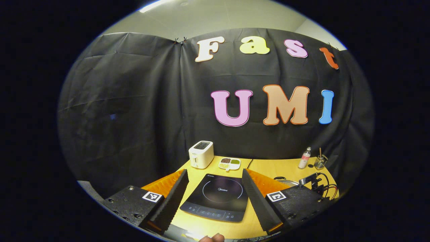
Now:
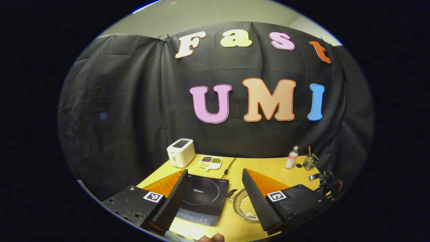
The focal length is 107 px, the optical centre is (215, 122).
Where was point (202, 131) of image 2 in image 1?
[221, 133]
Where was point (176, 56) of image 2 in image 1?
[195, 60]
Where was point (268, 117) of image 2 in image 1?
[284, 121]
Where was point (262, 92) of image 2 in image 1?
[280, 97]
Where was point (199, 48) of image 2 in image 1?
[219, 53]
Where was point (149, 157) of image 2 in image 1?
[167, 158]
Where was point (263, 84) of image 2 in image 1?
[281, 90]
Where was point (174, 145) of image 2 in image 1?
[195, 147]
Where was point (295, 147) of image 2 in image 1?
[308, 148]
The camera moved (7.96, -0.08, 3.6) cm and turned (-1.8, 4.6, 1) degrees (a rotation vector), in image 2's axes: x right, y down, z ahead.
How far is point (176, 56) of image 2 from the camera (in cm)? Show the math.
In image 1: (195, 60)
Lens distortion: too large to triangulate
Depth by eye ≈ 62.4 cm
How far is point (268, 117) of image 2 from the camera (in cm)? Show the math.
In image 1: (284, 121)
Lens distortion: too large to triangulate
Depth by eye ≈ 57.3 cm
